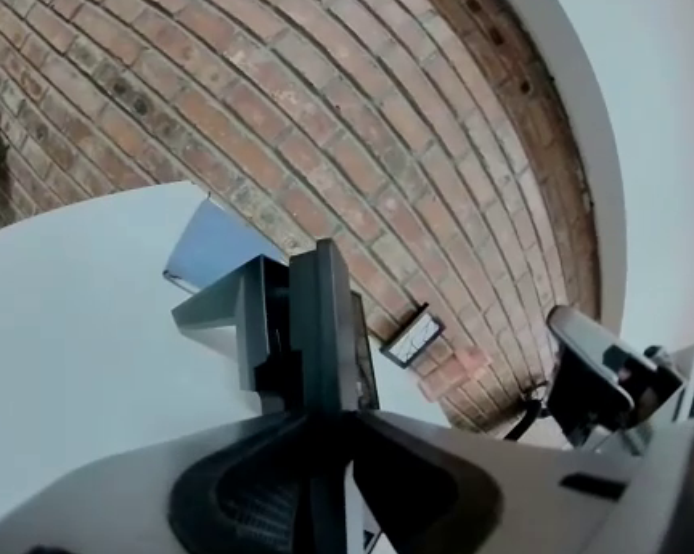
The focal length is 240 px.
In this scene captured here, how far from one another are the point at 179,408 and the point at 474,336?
2.287ft

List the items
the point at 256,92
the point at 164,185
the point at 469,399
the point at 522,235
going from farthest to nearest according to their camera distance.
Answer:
the point at 469,399, the point at 522,235, the point at 256,92, the point at 164,185

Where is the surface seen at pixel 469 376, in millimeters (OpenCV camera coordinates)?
(296, 234, 522)

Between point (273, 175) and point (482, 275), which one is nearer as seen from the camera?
point (273, 175)

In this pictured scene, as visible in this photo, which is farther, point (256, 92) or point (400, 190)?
point (400, 190)

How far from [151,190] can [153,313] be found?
7.72 inches

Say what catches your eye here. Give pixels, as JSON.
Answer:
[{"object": "handset", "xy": [326, 318]}]

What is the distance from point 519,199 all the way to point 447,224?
19.8cm

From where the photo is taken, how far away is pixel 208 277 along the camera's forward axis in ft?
0.704

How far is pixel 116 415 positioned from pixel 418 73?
563 mm

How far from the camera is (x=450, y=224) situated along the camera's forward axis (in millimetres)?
479

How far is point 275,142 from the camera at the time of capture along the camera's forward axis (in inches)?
14.26

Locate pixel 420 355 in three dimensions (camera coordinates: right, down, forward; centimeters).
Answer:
(18.6, 19.7, 58.2)

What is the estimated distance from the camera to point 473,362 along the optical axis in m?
0.530

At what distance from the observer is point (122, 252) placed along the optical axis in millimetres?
149

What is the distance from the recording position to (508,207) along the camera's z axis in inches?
19.12

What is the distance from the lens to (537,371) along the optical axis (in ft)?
2.611

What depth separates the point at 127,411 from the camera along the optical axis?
88 mm
